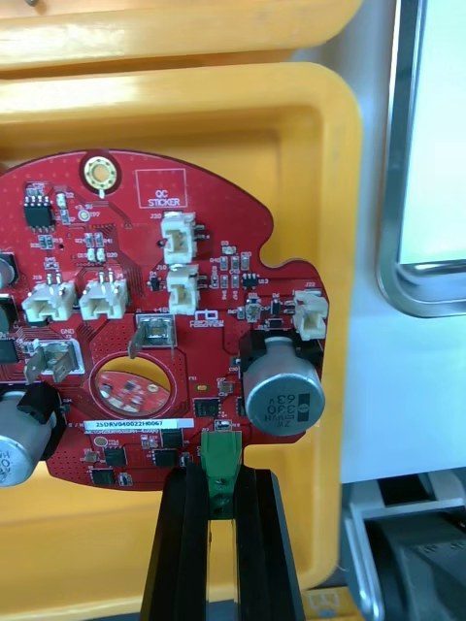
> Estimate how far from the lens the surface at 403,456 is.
0.308 meters
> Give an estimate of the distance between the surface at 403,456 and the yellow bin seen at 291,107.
0.283 meters
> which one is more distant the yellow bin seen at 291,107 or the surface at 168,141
the surface at 168,141
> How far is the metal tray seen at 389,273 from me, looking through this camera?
0.220 meters
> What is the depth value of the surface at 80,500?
0.292 meters
